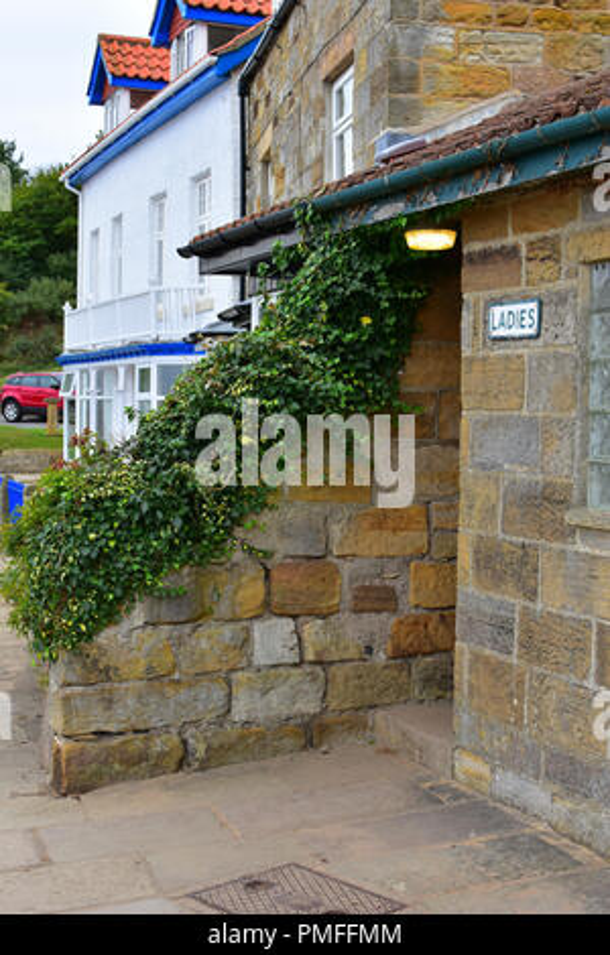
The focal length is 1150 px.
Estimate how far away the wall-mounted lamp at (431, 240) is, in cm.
570.3
